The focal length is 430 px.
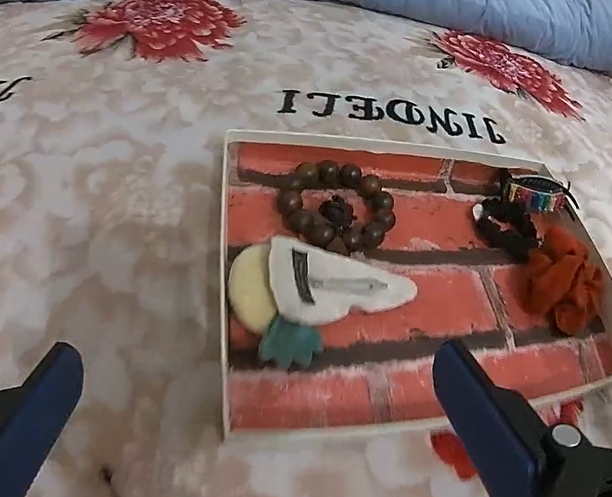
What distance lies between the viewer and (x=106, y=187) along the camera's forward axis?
315mm

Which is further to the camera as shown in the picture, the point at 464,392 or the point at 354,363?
the point at 354,363

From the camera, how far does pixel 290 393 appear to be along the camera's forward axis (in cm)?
24.0

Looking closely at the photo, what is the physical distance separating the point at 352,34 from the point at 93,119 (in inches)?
16.34

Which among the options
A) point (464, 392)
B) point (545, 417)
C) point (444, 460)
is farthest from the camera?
point (545, 417)

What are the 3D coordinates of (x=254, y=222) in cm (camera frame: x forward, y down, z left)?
(31.6, -1.9, 3.8)

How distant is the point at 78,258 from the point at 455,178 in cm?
34.1

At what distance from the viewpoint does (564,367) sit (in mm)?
283

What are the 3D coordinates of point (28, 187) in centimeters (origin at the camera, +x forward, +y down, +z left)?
(30.1, -5.0, 23.1)

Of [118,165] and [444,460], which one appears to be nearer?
[444,460]

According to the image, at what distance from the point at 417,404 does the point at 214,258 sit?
16.7cm

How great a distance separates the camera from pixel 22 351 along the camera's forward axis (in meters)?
0.218

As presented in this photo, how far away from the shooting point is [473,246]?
1.137ft

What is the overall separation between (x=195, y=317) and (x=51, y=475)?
13.3 cm

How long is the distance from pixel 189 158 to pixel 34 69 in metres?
0.289

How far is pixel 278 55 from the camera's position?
0.510 metres

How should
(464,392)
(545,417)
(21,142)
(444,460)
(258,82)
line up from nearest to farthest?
(464,392)
(444,460)
(545,417)
(21,142)
(258,82)

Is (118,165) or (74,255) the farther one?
(118,165)

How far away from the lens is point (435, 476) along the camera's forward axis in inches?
8.77

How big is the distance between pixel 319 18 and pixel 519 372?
23.30 inches

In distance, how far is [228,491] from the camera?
0.658 ft

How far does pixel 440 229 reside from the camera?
0.350 metres

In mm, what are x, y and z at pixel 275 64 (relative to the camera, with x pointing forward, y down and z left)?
(495, -227, 34)
